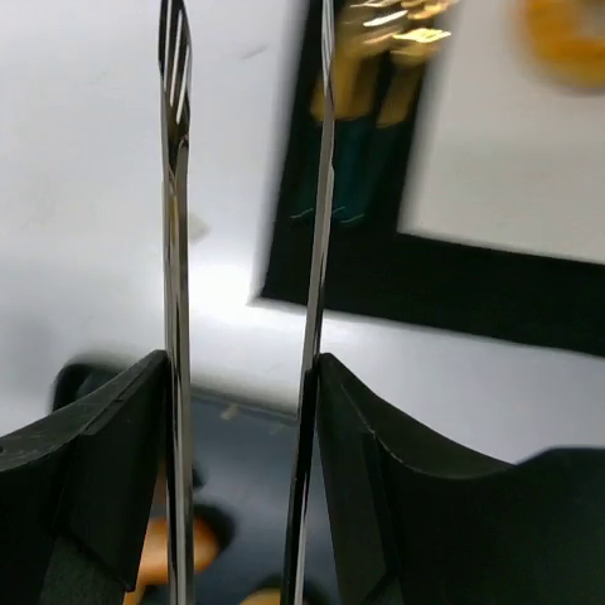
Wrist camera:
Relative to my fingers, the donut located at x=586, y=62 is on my right.
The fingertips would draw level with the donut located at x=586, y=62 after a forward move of 253 mm.
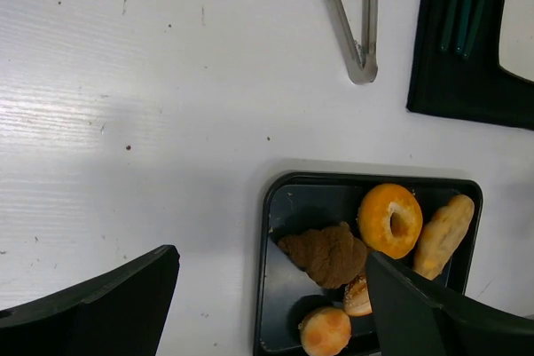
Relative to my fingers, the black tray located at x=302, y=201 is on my right.
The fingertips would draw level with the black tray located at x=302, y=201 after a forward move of 182 mm.
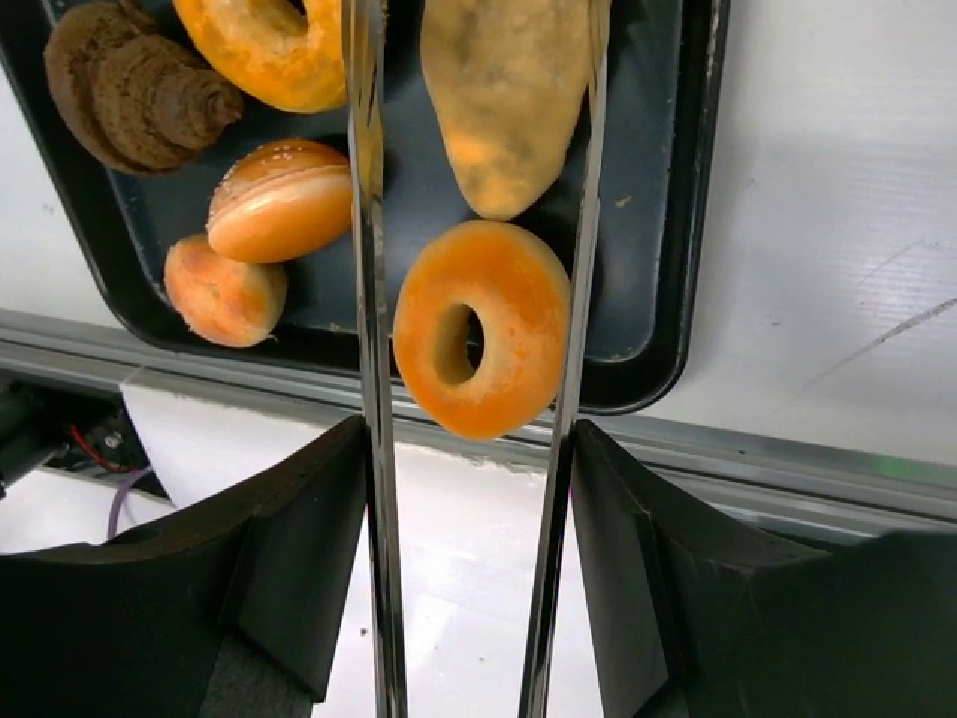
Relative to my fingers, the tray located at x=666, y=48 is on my right.
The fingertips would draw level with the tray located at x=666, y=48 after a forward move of 141 mm.
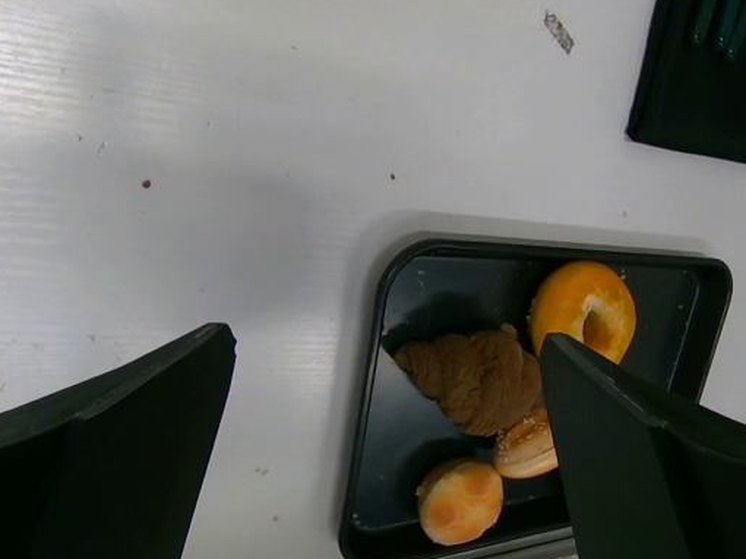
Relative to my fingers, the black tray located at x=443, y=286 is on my right.
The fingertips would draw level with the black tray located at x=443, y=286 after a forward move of 155 mm.
